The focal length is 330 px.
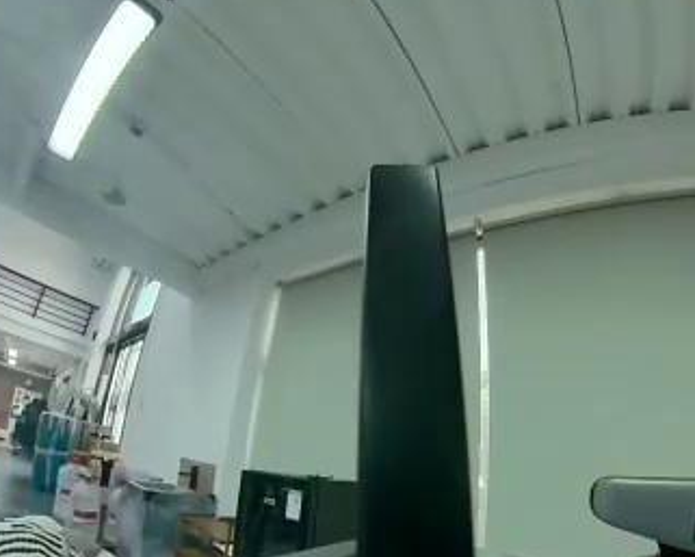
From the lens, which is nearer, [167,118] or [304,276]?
[167,118]

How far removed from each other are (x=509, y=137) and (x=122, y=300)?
7.249 m

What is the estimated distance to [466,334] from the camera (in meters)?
1.686

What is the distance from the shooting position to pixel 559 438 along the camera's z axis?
1146 millimetres

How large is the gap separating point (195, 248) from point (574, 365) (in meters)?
3.247

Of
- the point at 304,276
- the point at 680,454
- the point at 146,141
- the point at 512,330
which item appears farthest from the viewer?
the point at 304,276

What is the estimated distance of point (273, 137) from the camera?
6.810 ft

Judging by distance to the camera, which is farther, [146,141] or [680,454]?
[146,141]

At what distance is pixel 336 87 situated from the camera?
175.2 cm

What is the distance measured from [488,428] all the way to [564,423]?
363 mm

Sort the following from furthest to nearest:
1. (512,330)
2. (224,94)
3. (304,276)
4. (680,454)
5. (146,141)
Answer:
(304,276)
(146,141)
(224,94)
(512,330)
(680,454)

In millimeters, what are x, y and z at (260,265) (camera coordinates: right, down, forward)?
(-752, -127, 2923)

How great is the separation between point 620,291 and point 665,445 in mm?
774

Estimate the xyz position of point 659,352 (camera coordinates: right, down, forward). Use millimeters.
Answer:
(1402, 237, 1079)

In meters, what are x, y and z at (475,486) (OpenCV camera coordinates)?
(0.594, 0.949, 1.234)

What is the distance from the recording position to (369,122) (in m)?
1.913

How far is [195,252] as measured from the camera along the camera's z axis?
128.53 inches

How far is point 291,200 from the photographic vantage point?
2.541 m

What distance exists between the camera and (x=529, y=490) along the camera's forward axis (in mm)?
1093

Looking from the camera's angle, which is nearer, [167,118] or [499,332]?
[499,332]

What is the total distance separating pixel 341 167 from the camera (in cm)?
224.1

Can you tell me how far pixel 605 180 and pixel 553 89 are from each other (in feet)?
1.799

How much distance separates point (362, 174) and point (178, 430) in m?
2.579
